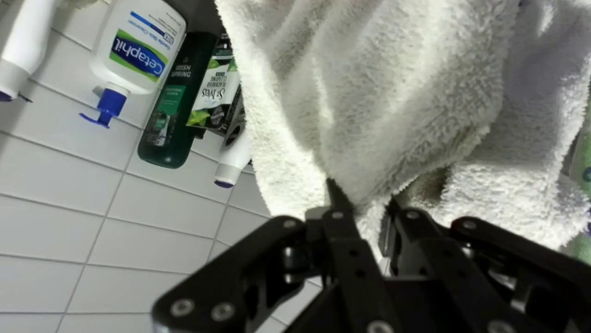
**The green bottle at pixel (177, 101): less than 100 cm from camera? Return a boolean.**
True

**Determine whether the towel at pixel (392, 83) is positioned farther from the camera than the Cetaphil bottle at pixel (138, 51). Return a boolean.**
False

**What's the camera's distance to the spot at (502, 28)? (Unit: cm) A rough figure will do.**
12 cm.

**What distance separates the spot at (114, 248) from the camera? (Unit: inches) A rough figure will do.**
21 in.

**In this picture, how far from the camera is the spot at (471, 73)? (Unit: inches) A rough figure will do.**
5 in.

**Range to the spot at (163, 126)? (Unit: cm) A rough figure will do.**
51 cm.

